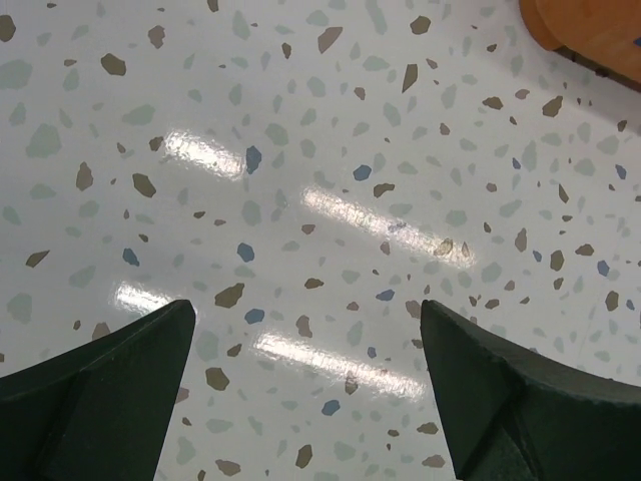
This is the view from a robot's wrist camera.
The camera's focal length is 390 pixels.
Operator: How far into the scene is pixel [262, 317], counting from the camera? Answer in a sentence.
Robot: Pixel [262, 317] sits about 313 mm away.
Operator: How far into the scene is pixel [589, 124], counting from the camera? Answer in a sentence.
Robot: Pixel [589, 124] sits about 354 mm away.
Operator: How far into the scene is pixel [461, 82], counting from the camera? Answer in a sentence.
Robot: Pixel [461, 82] sits about 334 mm away.
Operator: How far into the scene is pixel [243, 260], counting from the camera? Answer in a sentence.
Robot: Pixel [243, 260] sits about 309 mm away.
Operator: How far into the scene is pixel [46, 98], counting from the camera? Answer in a sentence.
Robot: Pixel [46, 98] sits about 283 mm away.
Operator: How far into the scene is pixel [609, 243], counting from the camera? Answer in a sentence.
Robot: Pixel [609, 243] sits about 361 mm away.
Operator: Quick one: depth of pixel [257, 51]? Tell me briefly.
Robot: Somewhere near 306 mm.
